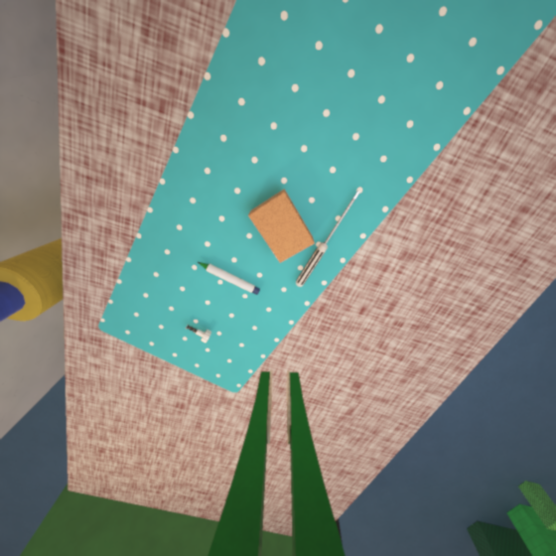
If you measured straight from the box at (281, 226) to pixel (424, 206) with a ruler, what would you get?
[A] 0.18 m
[B] 0.38 m
[A]
If I'm looking through this camera, how far away is the screwdriver at (319, 252)?
[A] 0.34 m
[B] 0.50 m
[C] 0.72 m
[A]
Judging from the image, how far is the screwdriver at (319, 252) from pixel (528, 332)?
[A] 1.42 m
[B] 0.76 m
[C] 0.40 m
[A]
Distance, the bolt at (201, 333) to the pen at (230, 278)?
[A] 0.28 m
[B] 0.46 m
[C] 0.17 m
[D] 0.11 m
[D]
Could you tell me how far apart pixel (286, 528) and pixel (209, 472) really are?
[A] 1.06 m
[B] 0.30 m
[C] 0.46 m
[D] 0.70 m
[B]
How much farther off is pixel (528, 332) than the bolt at (201, 333)?
[A] 0.44 m
[B] 2.66 m
[C] 1.46 m
[D] 0.80 m
[D]
The box at (281, 226) — depth?
[A] 0.66 m
[B] 0.31 m
[B]
For this image, determine the depth of the pen at (230, 278).
[A] 0.20 m
[B] 0.36 m
[B]
